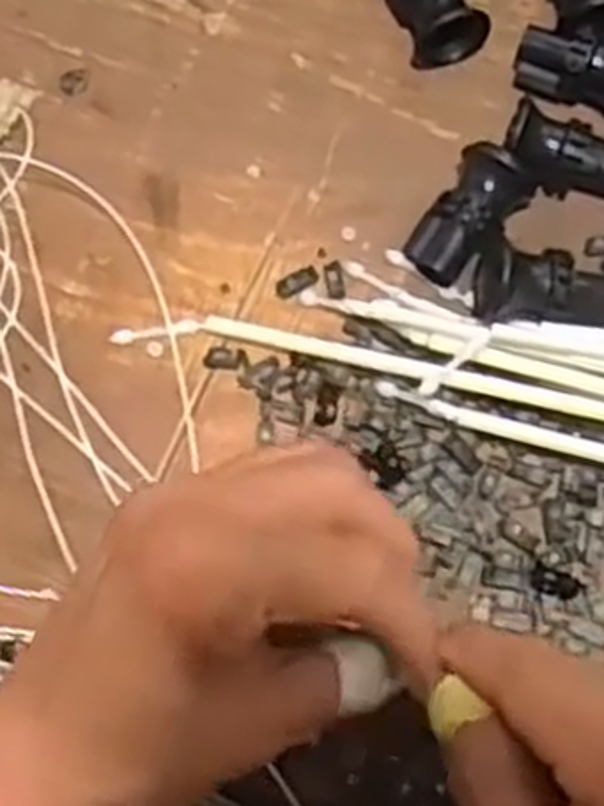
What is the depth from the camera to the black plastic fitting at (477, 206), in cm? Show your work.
Edges: (512, 156), (411, 265)
Actual span across the view ≈ 5.2 cm
Span in the image = √((512 − 411)² + (265 − 156)²) = 149 px
Focal length ≈ 1230 px
Depth = focal length × actual span / span in the image = 1230 × 5.2 / 149 = 42.9 cm
